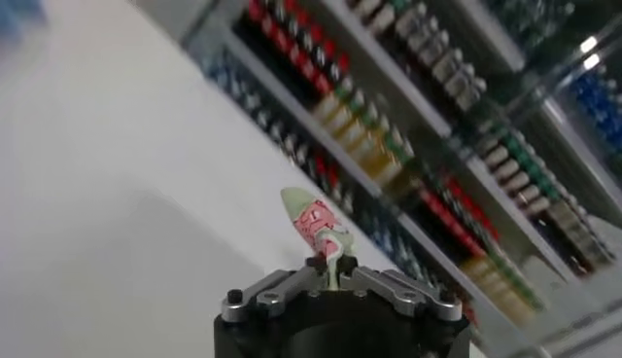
From where the picture was taken, the spot at x=568, y=158 is about 4.6 ft away.
Measured from the camera, the spot at x=561, y=127 is 4.0 ft away.
The distance between the camera and the spot at x=94, y=26 comes out to 1.3 ft.
A straight line from the spot at x=576, y=173 to the spot at x=94, y=26 would be 5.9 ft long.
The photo places the spot at x=323, y=83 at a depth of 4.0 ft.
The estimated distance from the spot at x=561, y=127 to the spot at x=570, y=27 is 1.2 ft.
Comparing the spot at x=576, y=173 with the spot at x=570, y=27, the object at greater depth is the spot at x=576, y=173.
